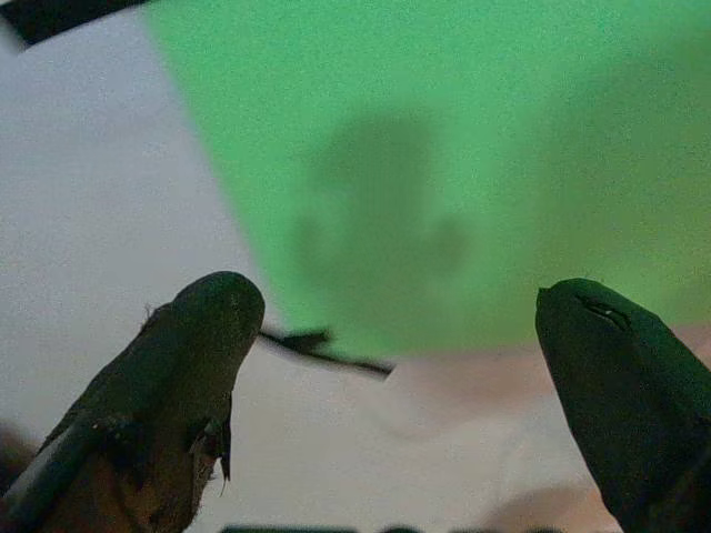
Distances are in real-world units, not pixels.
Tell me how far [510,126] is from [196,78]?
151 millimetres

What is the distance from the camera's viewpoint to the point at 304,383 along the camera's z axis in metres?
0.35

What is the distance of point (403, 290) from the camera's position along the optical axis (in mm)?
291

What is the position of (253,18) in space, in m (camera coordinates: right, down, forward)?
(-0.045, -0.105, 0.191)

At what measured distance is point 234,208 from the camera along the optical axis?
25.3cm

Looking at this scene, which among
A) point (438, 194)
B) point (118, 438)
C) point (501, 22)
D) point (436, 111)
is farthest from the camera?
point (438, 194)

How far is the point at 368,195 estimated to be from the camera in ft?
0.81

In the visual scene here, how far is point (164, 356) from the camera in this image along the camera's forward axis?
6.8 cm

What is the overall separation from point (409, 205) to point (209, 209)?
0.367 feet

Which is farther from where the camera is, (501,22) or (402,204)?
(402,204)

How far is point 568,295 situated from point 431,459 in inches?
15.13

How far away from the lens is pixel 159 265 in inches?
11.04

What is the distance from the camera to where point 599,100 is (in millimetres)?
214

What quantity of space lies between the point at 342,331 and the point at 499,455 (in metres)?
0.22

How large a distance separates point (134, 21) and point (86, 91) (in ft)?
0.14

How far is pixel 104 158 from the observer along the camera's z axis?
23.3 cm

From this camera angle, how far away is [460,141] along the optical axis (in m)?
0.23

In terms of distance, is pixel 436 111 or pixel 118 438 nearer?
pixel 118 438

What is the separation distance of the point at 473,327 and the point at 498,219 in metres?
0.09

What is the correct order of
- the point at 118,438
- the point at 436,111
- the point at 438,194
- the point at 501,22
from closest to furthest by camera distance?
the point at 118,438 → the point at 501,22 → the point at 436,111 → the point at 438,194

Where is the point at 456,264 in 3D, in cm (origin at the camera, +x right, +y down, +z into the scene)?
(5.9, 0.0, 27.8)

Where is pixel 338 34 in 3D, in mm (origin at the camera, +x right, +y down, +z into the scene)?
(-9, -100, 196)

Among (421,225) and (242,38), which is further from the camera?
(421,225)
